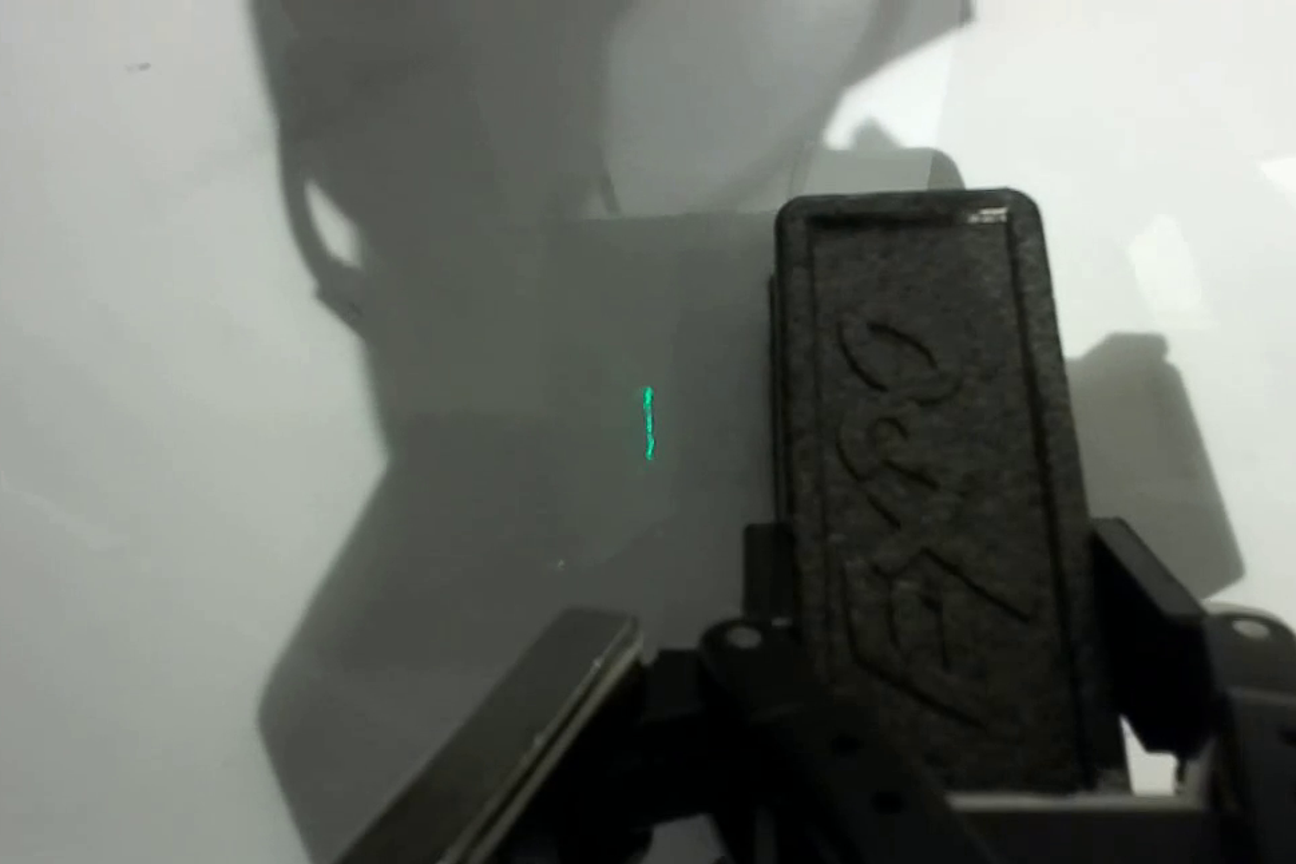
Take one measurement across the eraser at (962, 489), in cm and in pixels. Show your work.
Actual size ~ 4.8 cm
Endpoints: (777, 513), (1081, 475)
Apparent size = sqrt((1081 - 777)**2 + (513 - 475)**2) = 306 px
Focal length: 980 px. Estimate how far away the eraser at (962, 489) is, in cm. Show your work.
Depth = focal length * actual size / apparent size = 980 * 4.8 / 306 = 15.4 cm
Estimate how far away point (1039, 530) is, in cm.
15.3
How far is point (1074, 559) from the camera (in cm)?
14.9
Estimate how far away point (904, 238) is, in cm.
17.0
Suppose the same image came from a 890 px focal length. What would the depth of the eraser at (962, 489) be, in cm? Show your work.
Depth = focal length * actual size / apparent size = 890 * 4.8 / 306 = 14.0 cm
